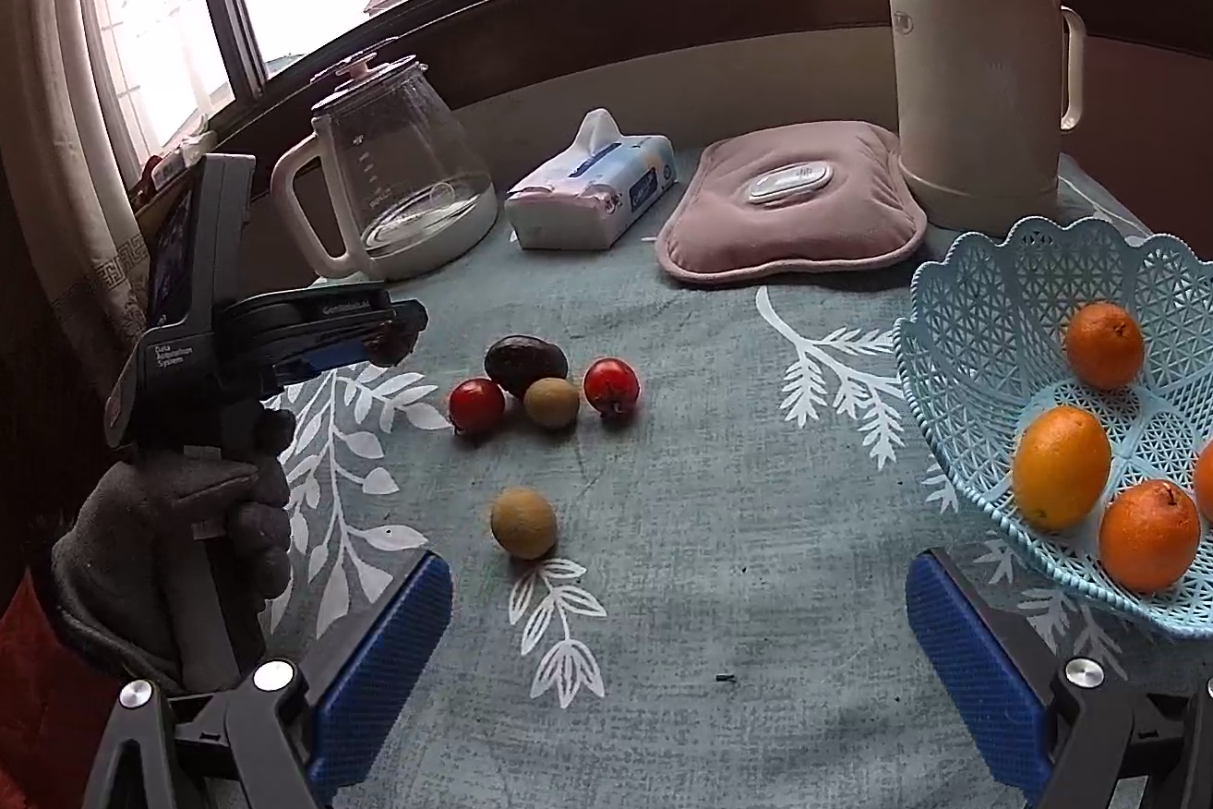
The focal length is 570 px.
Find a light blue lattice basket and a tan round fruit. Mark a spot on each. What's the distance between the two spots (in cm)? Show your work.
Light blue lattice basket: pixel (979, 356), depth ≈ 22.3 cm
Tan round fruit: pixel (522, 518), depth ≈ 21.0 cm
Difference across the image ≈ 20.3 cm
Depth difference = 22.3 − 21.0 = 1.3 cm
Straight-line distance = √(difference across the image² + depth difference²) = √(20.3² + 1.3²) = 20.3 cm
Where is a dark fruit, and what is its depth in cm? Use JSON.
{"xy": [518, 360], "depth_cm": 27.4}
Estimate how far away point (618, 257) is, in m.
0.39
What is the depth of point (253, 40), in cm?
61.1
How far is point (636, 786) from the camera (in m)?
0.14
